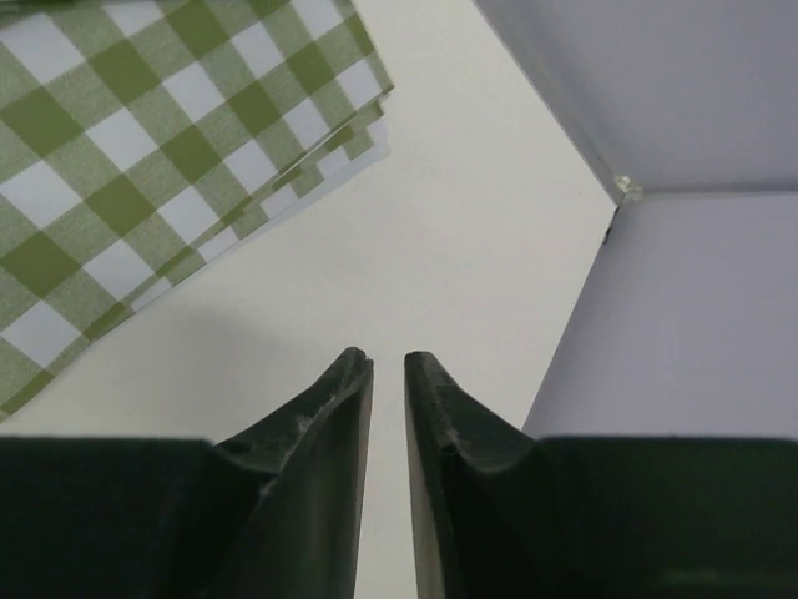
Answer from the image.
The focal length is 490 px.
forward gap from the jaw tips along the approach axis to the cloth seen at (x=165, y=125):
15.9 cm
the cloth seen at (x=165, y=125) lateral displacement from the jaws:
left: 12.5 cm
